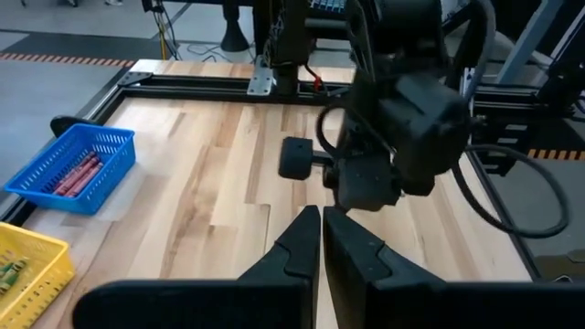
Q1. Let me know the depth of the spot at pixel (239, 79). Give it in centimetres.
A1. Depth: 69.7 cm.

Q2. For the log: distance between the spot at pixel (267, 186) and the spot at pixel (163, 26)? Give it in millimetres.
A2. About 868 mm, straight-line.

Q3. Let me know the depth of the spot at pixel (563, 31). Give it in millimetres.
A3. About 2145 mm.

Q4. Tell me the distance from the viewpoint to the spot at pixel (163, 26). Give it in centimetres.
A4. I'd say 103.7 cm.

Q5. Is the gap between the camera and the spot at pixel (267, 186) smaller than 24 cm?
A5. no

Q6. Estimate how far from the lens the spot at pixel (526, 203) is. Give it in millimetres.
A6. Roughly 1611 mm from the viewpoint.

